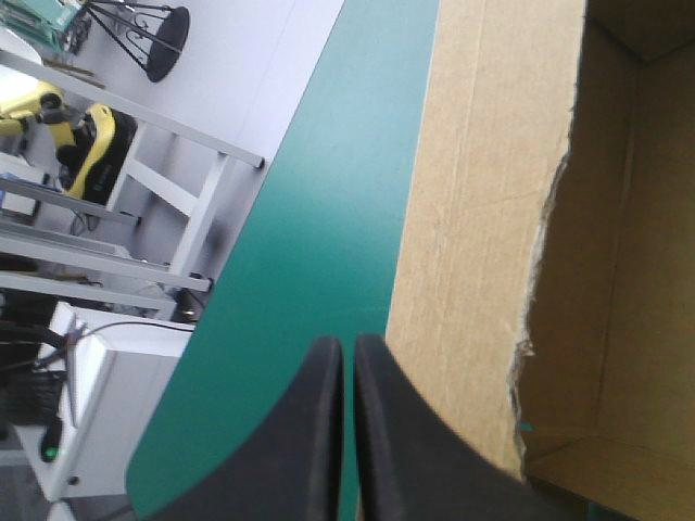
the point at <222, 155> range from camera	2.457 m
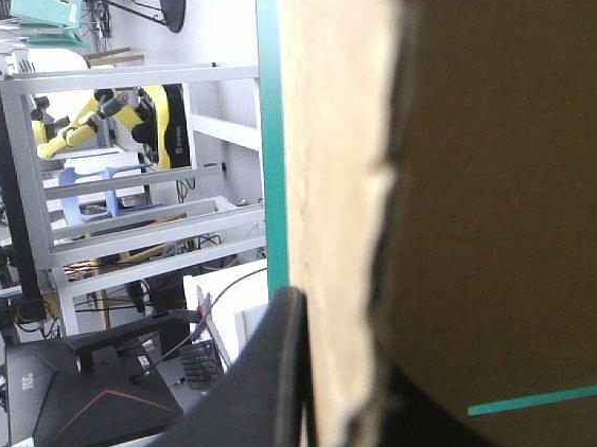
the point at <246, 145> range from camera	2.668 m
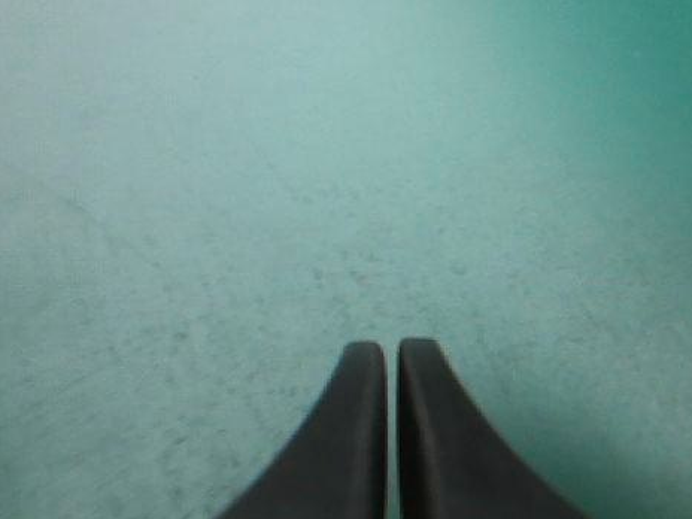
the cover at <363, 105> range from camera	0.419 m
